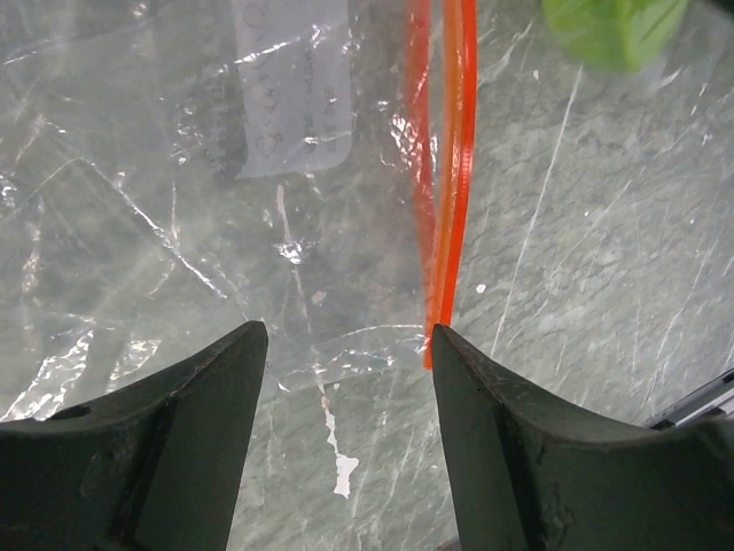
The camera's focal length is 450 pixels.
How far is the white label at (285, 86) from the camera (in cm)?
21.2
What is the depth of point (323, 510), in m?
0.299
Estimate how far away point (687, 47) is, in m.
0.304
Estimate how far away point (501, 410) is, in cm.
8.0
